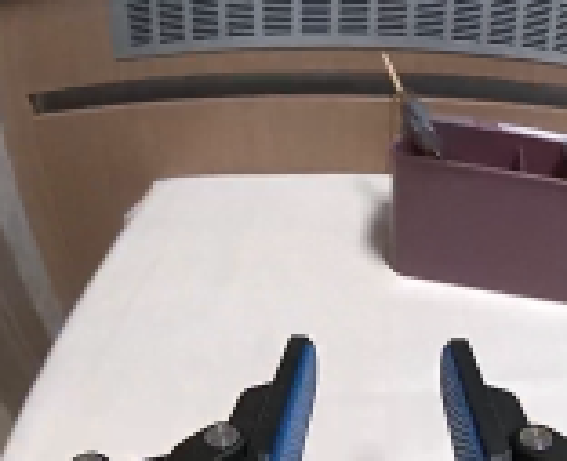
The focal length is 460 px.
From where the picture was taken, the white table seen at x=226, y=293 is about 0.352 m away.
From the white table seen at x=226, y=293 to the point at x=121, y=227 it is 0.293 m.
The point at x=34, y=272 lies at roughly 0.612 m from the camera.
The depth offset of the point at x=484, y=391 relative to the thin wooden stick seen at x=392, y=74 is -0.262 m.
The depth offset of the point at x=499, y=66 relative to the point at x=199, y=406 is 0.147 m.
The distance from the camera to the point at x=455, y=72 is 0.425 m.
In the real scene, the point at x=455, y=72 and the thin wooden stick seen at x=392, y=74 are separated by 0.118 m, point to point.
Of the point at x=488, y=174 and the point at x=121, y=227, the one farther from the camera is the point at x=121, y=227.
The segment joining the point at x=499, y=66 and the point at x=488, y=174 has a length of 0.212 m.
